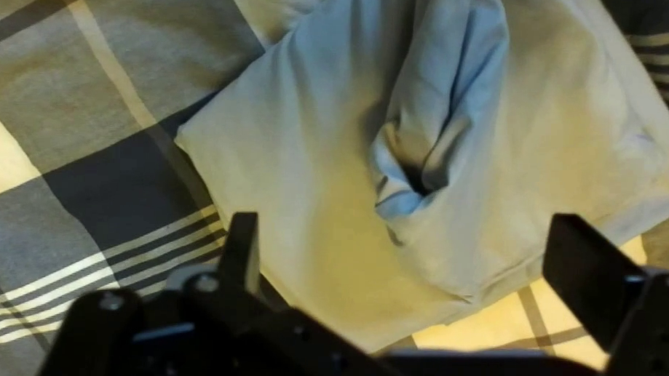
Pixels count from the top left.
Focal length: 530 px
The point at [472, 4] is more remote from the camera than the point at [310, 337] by 14.1 centimeters.
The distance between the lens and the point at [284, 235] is 29.5 centimeters.
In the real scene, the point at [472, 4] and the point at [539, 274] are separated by 16.7 centimeters, point to point.
